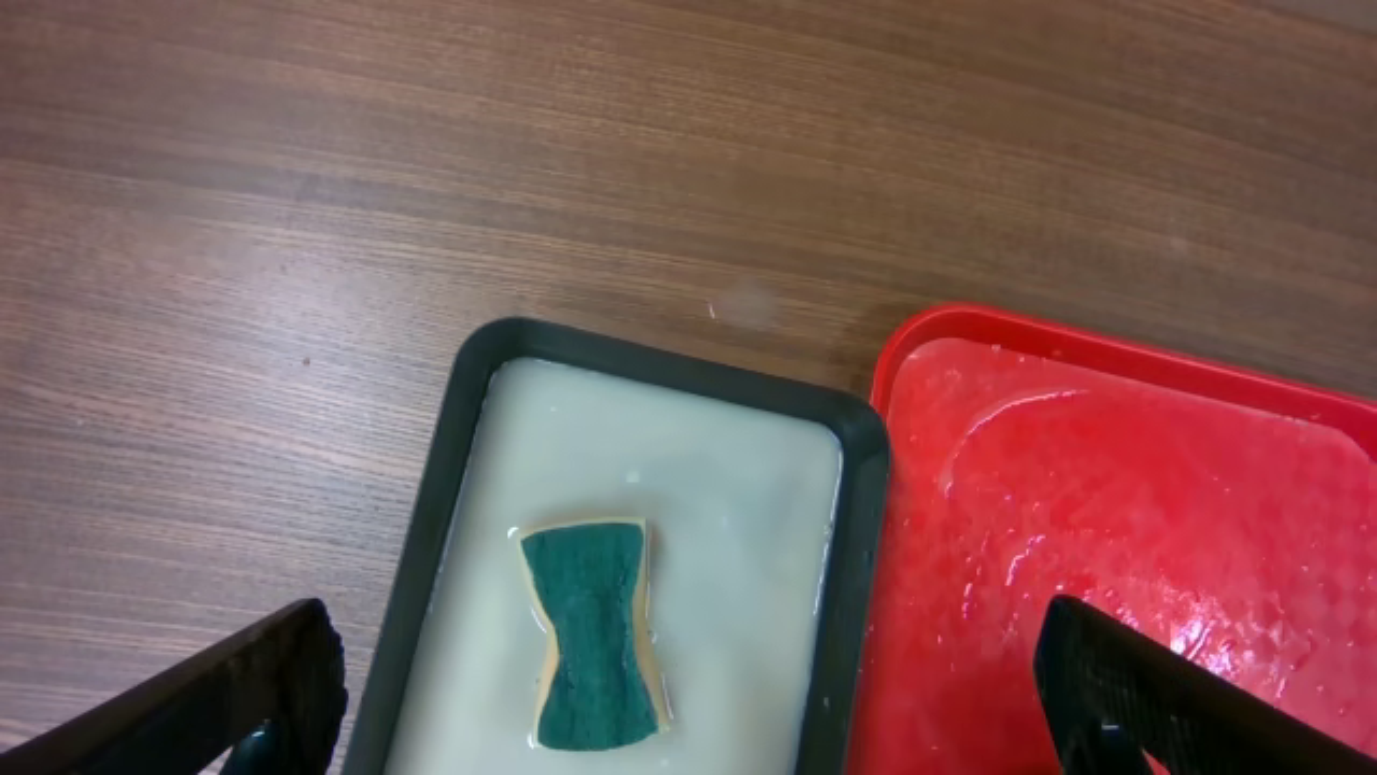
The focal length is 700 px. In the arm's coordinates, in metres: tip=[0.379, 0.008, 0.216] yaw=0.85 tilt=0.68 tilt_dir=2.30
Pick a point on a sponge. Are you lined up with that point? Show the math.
Sponge: at (599, 698)
Spot straight below the gripper: (637, 572)
Error right in the picture ≈ -0.014 m
Error up in the picture ≈ -0.049 m
Picture right, in the arm's axes = (cos(yaw), sin(yaw)) = (cos(0.85), sin(0.85)) = (0.660, 0.751)
Picture up, in the arm's axes = (-sin(yaw), cos(yaw)) = (-0.751, 0.660)
Move = error right · picture right + error up · picture up = -0.014 · (0.660, 0.751) + (-0.049) · (-0.751, 0.660) = (0.028, -0.043) m
New position = tip + move = (0.379, 0.008) + (0.028, -0.043) = (0.407, -0.035) m
Length of the move = √(0.028² + (-0.043)²) = 0.051 m
Lined up (within 0.02 m)? 0.051 ≥ 0.02, so no
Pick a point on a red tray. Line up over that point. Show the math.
Red tray: at (1134, 476)
Spot straight below the gripper: (637, 572)
Error right in the picture ≈ 0.249 m
Error up in the picture ≈ 0.047 m
Picture right, in the arm's axes = (cos(yaw), sin(yaw)) = (cos(0.85), sin(0.85)) = (0.660, 0.751)
Picture up, in the arm's axes = (-sin(yaw), cos(yaw)) = (-0.751, 0.660)
Move = error right · picture right + error up · picture up = 0.249 · (0.660, 0.751) + 0.047 · (-0.751, 0.660) = (0.129, 0.218) m
New position = tip + move = (0.379, 0.008) + (0.129, 0.218) = (0.508, 0.226) m
Length of the move = √(0.129² + 0.218²) = 0.253 m
Lined up before moving (within 0.02 m)? 0.253 ≥ 0.02, so no
